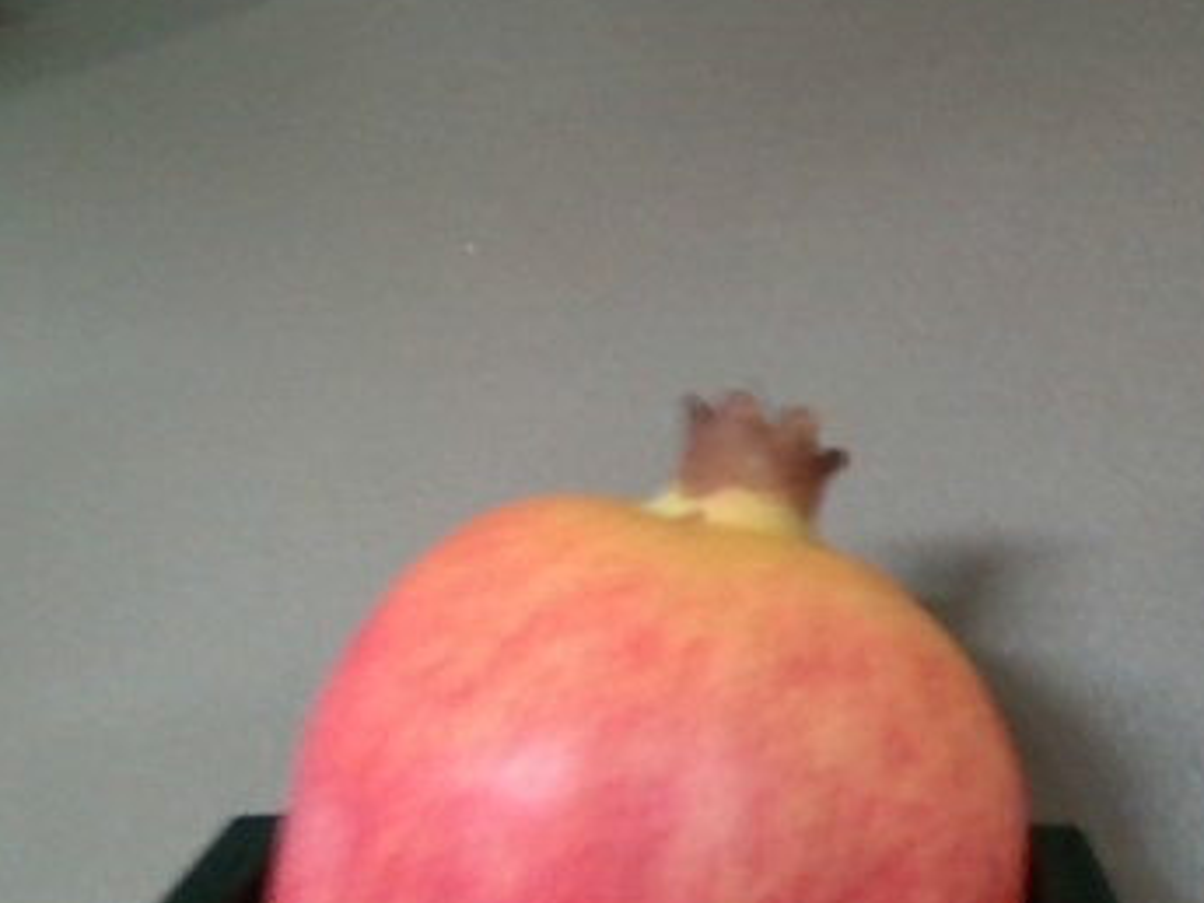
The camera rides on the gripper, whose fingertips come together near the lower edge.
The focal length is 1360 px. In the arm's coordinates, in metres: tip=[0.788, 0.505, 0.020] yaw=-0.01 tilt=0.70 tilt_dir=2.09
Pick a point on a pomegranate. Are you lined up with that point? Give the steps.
Pomegranate: pixel (649, 894)
Going straight down, the gripper lands at: (672, 866)
Offset right in the image ≈ 0.023 m
Offset up in the image ≈ -0.010 m
Image right, in the arm's axes = (cos(yaw), sin(yaw)) = (cos(-0.01), sin(-0.01)) = (1.000, -0.010)
Image up, in the arm's axes = (-sin(yaw), cos(yaw)) = (0.010, 1.000)
Move = offset right × image right + offset up × image up = 0.023 × (1.000, -0.010) + (-0.010) × (0.010, 1.000) = (0.023, -0.010) m
Target = tip + move = (0.788, 0.505) + (0.023, -0.010) = (0.811, 0.495) m
Distance to move = √(0.023² + (-0.010)²) = 0.025 m
Lined up (within 0.02 m)? 0.025 ≥ 0.02, so no
